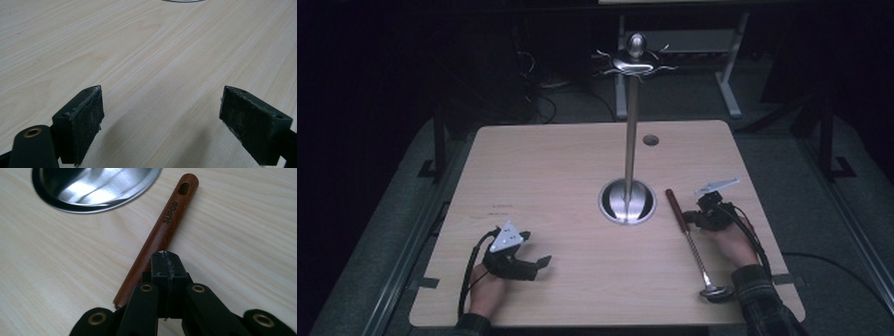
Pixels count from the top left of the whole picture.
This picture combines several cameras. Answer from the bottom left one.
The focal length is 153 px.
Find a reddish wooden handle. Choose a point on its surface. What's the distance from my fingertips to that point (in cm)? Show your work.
Where the fingertips would meet: at (160, 260), depth ≈ 11.2 cm
Reddish wooden handle: at (172, 220), depth ≈ 11.8 cm
Forward = object depth - fingertip depth = 11.8 - 11.2 = 0.6 cm
Right of the fingertips ≈ 1.0 cm
Down from the fingertips ≈ -3.1 cm
Straight-line distance = √(forward² + right² + down²) = √(0.6² + 1.0² + (-3.1)²) = 3.3 cm
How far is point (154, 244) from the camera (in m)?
0.10
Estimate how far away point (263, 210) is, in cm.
13.0
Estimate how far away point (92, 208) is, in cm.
14.6
